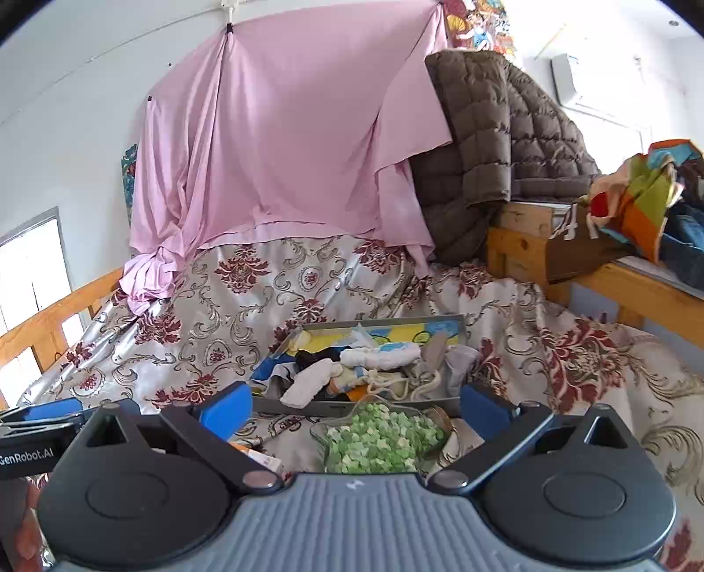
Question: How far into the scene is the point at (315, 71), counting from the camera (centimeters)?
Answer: 100.5 centimeters

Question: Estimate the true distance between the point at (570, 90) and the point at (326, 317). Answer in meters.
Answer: 1.515 meters

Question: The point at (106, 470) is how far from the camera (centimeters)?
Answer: 4.7 centimeters

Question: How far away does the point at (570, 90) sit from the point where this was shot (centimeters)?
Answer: 102.7 centimeters

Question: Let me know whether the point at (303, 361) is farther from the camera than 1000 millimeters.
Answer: no

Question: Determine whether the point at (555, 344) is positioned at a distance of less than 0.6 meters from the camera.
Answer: yes

